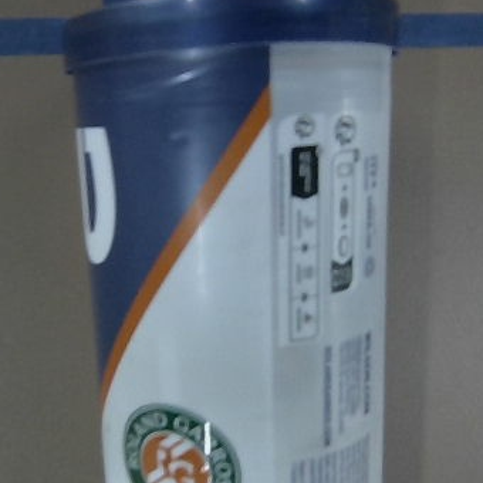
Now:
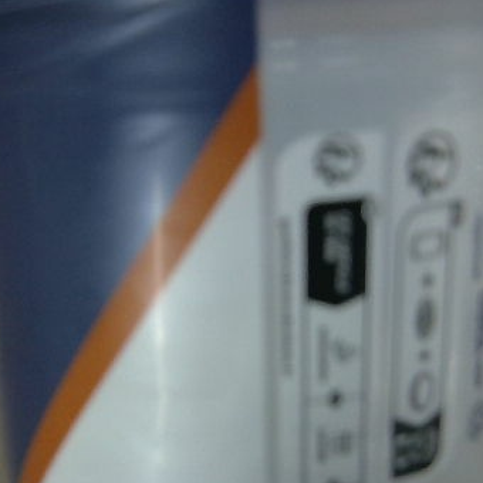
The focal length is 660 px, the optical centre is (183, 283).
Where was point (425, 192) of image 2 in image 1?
[342, 144]
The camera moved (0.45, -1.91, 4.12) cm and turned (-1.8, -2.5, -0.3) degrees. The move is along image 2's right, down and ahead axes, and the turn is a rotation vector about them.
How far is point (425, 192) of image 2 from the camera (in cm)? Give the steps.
Match in image 1: (342, 144)
Lens distortion: small
Corrected for the turn = (342, 144) rotated by (1.8, 2.5, 0.3) degrees = (375, 121)
Parallax in y = 121 - 192 = -71 px
Pixels from centre = 121 - 283 = -162 px
Depth = (focal length * move down - pixels from centre * move ahead) / parallax = (660 * (-1.91) - (-162) * 4.12) / (-71) = (-1260.6 - (-667.44)) / (-71) = -593.16 / (-71) = 8.4 cm
